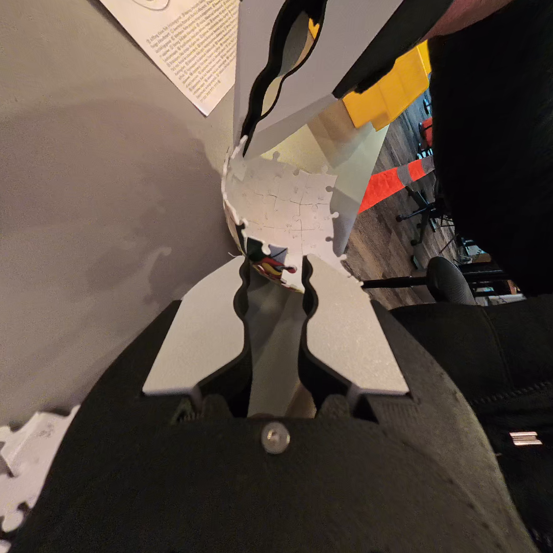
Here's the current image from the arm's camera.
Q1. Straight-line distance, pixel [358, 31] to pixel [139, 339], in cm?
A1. 14.8 centimetres

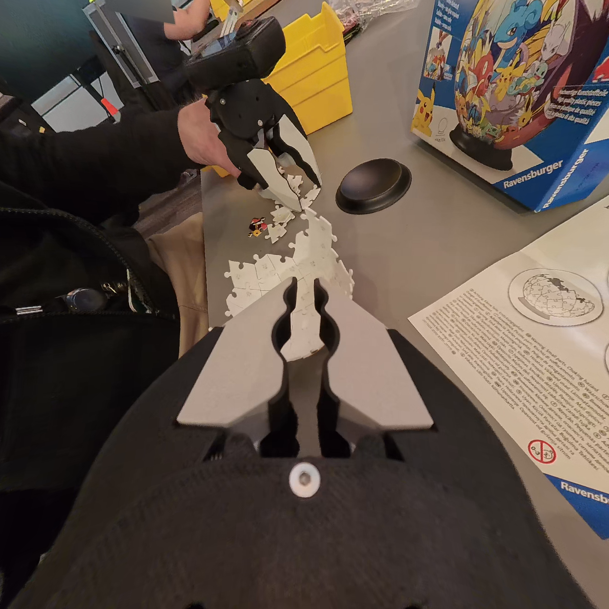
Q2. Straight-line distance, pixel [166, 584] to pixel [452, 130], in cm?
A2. 35.2 centimetres

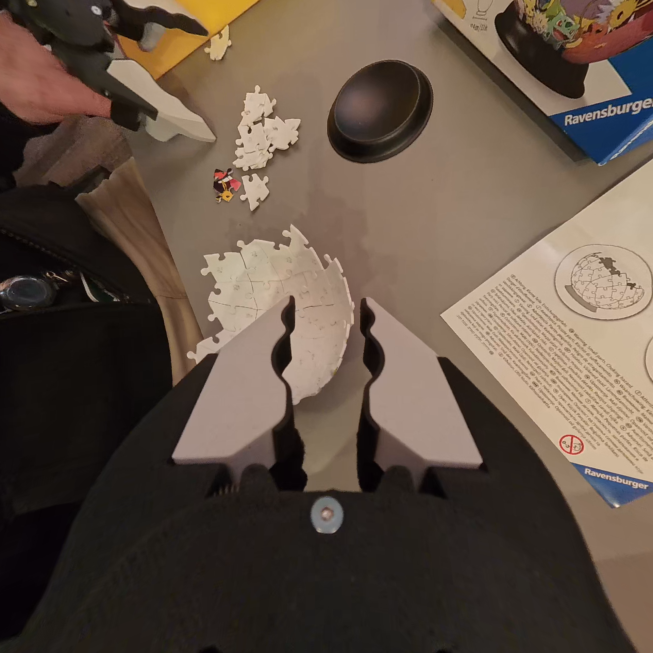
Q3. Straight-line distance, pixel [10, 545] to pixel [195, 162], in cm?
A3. 34.8 centimetres

